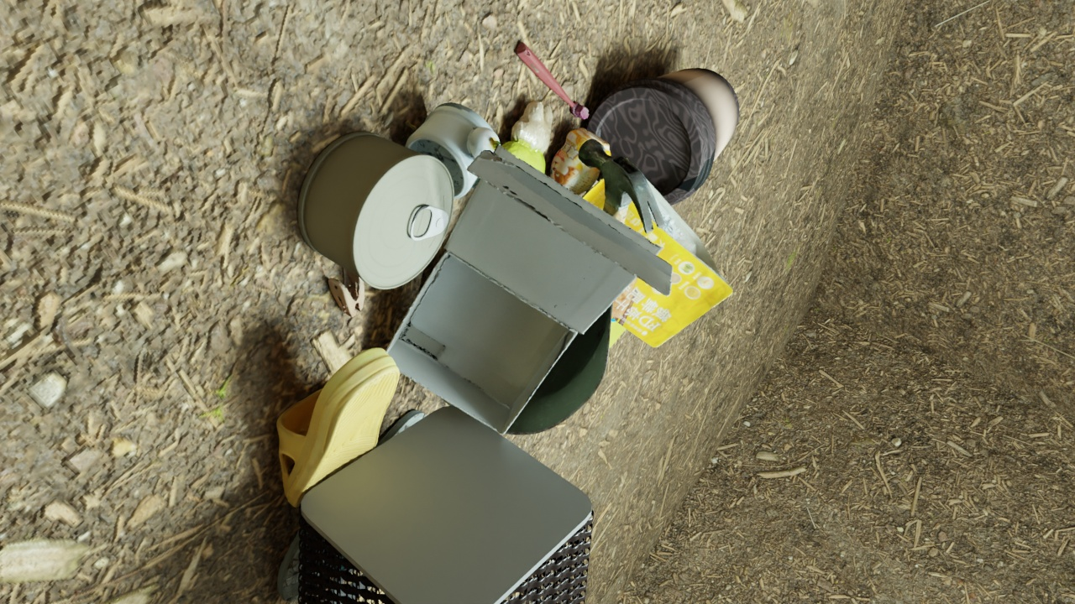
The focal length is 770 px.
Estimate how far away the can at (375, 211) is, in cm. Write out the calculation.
Edges: (302, 185), (444, 240)
True size ≈ 13.9 cm
Size in the image = √((444 − 302)² + (240 − 185)²) = 152 px
Depth = focal length × true size / size in the image = 770 × 13.9 / 152 = 70.4 cm
